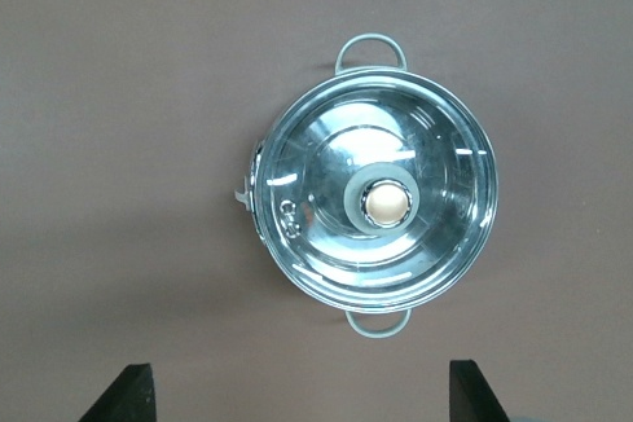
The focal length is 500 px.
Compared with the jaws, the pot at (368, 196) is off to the right.
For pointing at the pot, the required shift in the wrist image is up.
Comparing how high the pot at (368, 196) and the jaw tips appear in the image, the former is higher.
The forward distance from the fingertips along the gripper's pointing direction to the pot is 28cm.
